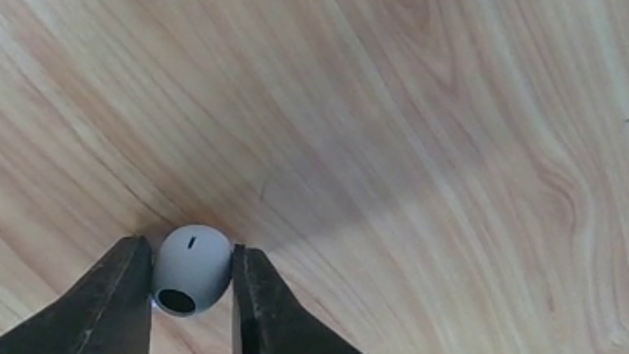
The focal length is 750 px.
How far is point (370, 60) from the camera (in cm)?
13.1
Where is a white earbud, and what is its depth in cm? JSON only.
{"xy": [192, 262], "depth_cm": 14.4}
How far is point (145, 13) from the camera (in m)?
0.12
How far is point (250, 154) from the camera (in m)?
0.14
